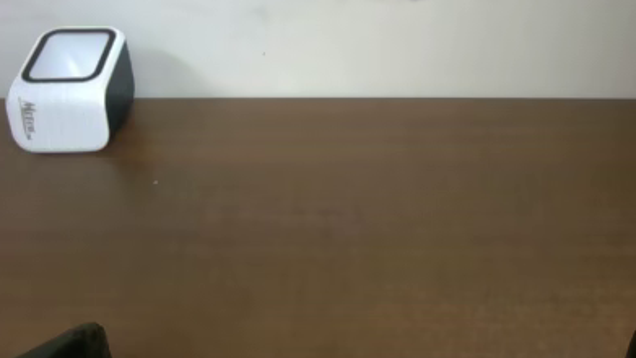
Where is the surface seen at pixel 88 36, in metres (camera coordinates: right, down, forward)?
(-0.239, -0.150, 0.569)

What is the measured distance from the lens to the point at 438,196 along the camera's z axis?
446mm

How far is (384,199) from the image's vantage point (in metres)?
0.44

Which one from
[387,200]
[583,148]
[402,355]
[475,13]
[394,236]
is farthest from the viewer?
[475,13]

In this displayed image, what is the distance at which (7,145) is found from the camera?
0.55 metres

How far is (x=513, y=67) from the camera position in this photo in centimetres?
59.9

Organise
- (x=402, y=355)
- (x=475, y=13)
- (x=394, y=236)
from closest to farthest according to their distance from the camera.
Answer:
1. (x=402, y=355)
2. (x=394, y=236)
3. (x=475, y=13)

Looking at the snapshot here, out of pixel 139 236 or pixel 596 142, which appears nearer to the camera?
pixel 139 236

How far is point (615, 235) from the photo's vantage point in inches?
15.40

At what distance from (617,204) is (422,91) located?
26.5cm

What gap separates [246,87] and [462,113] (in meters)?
0.25

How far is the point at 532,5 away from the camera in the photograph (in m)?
0.56

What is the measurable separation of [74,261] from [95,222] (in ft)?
0.15

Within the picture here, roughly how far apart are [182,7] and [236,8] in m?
0.06

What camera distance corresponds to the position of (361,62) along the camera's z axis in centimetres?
60.5

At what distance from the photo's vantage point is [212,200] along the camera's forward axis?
45.2 cm

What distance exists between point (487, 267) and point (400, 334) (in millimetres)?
89

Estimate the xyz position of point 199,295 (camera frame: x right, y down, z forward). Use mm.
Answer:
(-77, 76, 357)

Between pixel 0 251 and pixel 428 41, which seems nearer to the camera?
pixel 0 251

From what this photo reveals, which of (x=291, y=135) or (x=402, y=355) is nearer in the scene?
(x=402, y=355)

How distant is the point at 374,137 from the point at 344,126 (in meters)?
0.04

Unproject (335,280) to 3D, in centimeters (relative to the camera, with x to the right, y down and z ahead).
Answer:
(1.3, 6.9, 36.3)

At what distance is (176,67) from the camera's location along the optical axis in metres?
0.62
